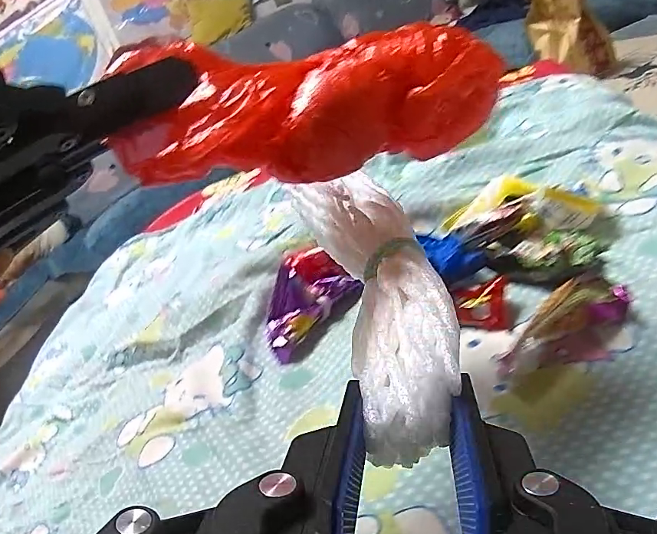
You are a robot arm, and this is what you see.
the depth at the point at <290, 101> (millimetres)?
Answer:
about 139 millimetres
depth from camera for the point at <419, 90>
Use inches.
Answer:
about 5.4 inches
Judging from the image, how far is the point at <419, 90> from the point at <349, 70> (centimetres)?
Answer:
about 2.3 centimetres
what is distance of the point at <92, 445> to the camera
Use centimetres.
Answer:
about 34.2 centimetres
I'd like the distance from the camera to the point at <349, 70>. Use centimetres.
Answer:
about 13.8 centimetres
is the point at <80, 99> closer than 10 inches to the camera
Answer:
yep
